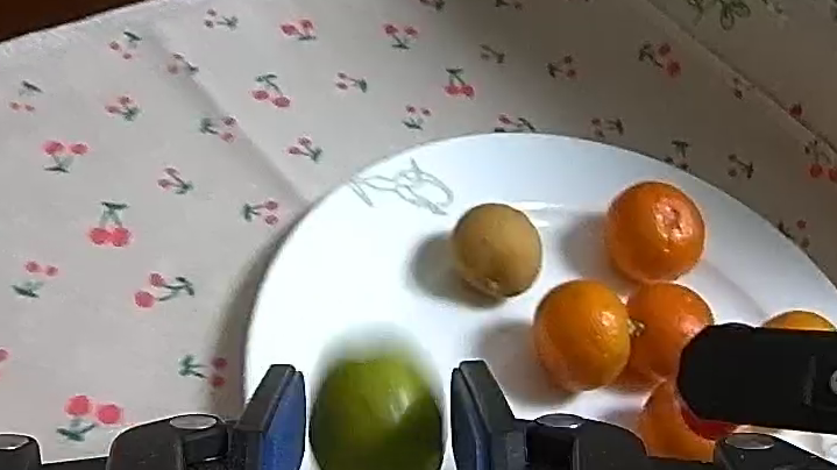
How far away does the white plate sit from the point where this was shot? 25.8 cm
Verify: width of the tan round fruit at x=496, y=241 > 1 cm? yep
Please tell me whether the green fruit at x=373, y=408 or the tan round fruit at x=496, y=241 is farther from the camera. the tan round fruit
